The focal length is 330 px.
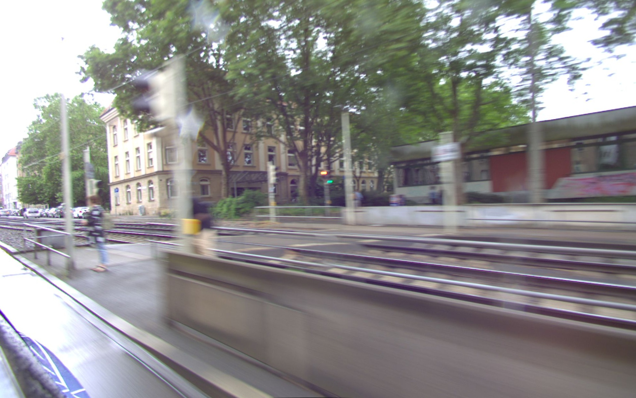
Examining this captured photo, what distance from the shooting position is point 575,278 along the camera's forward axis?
6.45m

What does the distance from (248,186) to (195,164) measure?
647cm

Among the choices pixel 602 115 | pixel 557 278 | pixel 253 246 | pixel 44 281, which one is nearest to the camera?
pixel 253 246

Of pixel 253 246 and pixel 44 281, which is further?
pixel 44 281

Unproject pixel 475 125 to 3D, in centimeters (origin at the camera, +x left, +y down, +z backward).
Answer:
(-869, -375, -1764)

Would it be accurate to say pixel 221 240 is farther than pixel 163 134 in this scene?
No

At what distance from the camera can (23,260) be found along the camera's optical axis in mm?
11429

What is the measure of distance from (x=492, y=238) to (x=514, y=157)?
15035 millimetres

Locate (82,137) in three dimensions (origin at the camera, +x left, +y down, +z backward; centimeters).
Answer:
(4131, -1054, -5936)

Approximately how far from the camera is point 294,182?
159 feet

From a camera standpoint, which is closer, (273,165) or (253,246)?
(253,246)

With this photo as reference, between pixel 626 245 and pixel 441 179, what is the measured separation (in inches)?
973

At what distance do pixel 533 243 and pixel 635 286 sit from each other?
3.20 meters

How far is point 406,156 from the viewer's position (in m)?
27.4

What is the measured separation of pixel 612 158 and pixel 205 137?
34720 millimetres

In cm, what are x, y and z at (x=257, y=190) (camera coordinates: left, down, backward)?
(727, -100, -4351)

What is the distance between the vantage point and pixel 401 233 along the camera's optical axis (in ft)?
44.6

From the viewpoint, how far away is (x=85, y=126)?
6011 centimetres

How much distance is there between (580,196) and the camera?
1879 cm

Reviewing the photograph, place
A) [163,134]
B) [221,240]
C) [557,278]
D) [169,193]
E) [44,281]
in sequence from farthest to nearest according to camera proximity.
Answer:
[169,193] > [163,134] > [221,240] > [44,281] > [557,278]

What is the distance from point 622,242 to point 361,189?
51158 mm

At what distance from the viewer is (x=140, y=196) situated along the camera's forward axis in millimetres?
40518

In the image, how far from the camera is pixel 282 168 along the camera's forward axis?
46759mm
